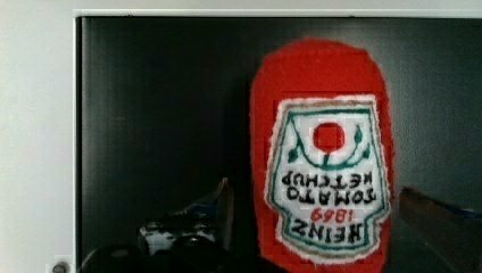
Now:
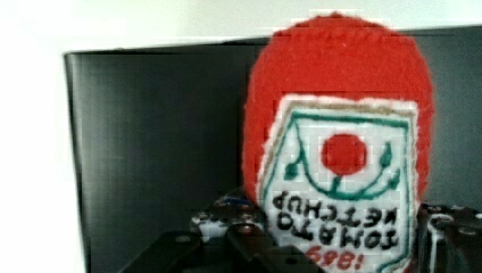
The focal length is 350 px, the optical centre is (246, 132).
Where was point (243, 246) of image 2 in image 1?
on the gripper
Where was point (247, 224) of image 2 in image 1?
on the gripper
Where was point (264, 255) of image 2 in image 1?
on the gripper
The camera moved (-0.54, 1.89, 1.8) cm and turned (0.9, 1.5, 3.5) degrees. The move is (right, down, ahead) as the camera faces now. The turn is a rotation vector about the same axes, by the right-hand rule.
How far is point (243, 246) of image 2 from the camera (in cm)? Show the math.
In image 1: it moves with the camera, so can't triangulate
Depth by eye ≈ 10.0 cm
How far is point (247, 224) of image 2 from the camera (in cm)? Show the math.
In image 1: it moves with the camera, so can't triangulate
Depth by eye ≈ 11.3 cm
